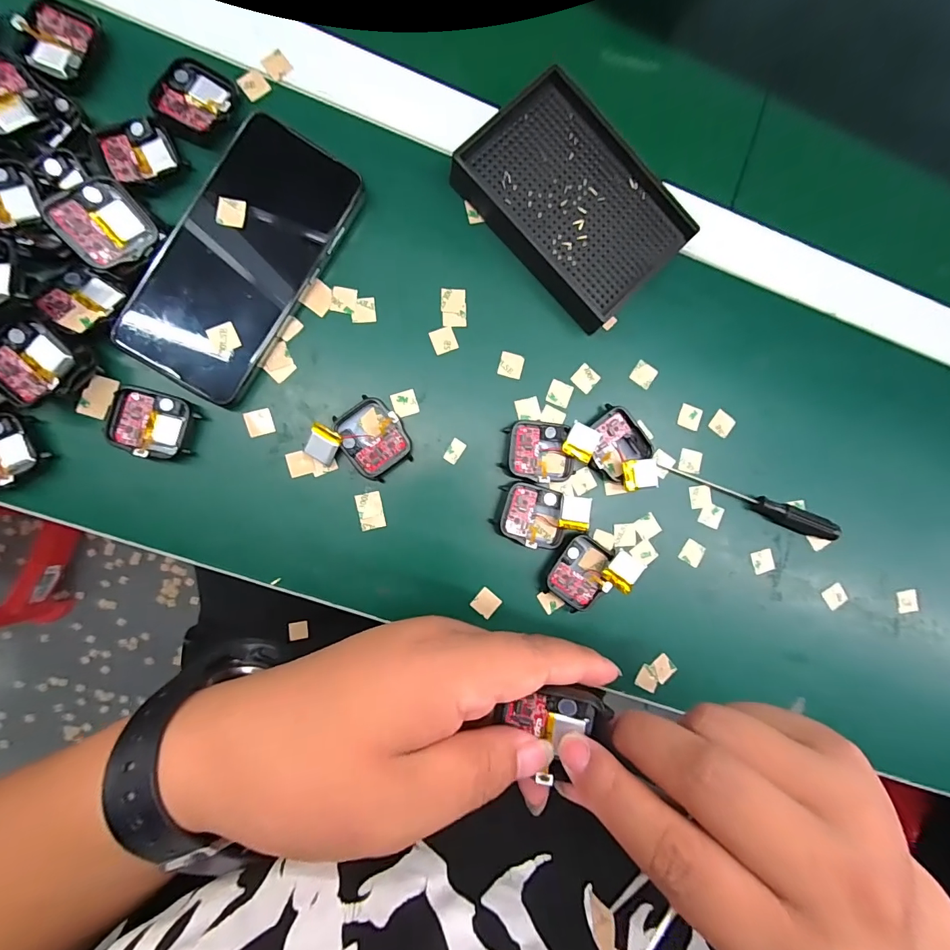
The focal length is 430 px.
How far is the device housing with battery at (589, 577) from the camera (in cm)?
27.6
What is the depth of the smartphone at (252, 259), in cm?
25.6
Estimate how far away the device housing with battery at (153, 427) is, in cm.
25.2
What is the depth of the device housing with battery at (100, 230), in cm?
23.6
